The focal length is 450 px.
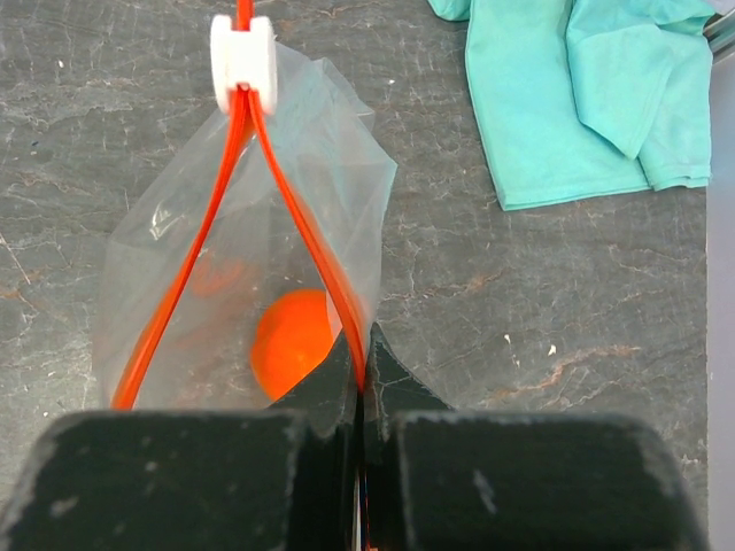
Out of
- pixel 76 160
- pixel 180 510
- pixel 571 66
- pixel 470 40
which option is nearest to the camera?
pixel 180 510

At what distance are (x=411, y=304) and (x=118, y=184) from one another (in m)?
0.251

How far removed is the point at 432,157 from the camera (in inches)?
16.17

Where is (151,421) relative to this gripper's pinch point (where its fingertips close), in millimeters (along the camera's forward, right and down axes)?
(-115, -15, -6)

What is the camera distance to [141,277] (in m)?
0.333

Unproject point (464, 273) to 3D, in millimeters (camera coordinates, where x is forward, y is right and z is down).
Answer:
(401, 87, -3)

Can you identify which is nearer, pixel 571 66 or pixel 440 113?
pixel 440 113

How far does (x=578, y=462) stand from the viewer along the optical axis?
3.2 centimetres

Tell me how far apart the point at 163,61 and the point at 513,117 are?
1.041ft

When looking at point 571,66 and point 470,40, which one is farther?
point 571,66

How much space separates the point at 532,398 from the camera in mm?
400

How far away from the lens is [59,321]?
316mm

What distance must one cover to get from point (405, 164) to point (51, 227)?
0.285m

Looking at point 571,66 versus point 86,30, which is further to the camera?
point 571,66

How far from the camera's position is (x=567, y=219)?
0.438m

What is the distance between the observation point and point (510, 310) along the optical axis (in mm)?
408

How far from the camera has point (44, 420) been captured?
0.305 m

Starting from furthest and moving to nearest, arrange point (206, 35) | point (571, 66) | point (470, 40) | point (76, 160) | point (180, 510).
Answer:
point (571, 66)
point (470, 40)
point (206, 35)
point (76, 160)
point (180, 510)

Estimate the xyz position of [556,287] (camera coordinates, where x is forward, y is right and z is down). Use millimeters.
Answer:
(423, 179, 10)

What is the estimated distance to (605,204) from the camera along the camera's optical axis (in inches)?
17.81

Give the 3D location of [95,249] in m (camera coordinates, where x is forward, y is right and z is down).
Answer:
(0.329, -0.201, -0.020)

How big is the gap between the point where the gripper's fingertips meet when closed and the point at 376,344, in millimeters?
29

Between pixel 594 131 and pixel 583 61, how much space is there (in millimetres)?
71

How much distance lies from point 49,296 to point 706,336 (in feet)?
1.965

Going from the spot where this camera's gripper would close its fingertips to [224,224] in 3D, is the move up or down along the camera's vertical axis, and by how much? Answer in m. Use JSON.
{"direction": "up", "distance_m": 0.058}

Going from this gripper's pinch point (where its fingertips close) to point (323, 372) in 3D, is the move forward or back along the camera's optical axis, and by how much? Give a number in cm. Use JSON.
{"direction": "back", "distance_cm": 5.0}

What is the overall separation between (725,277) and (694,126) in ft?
0.558
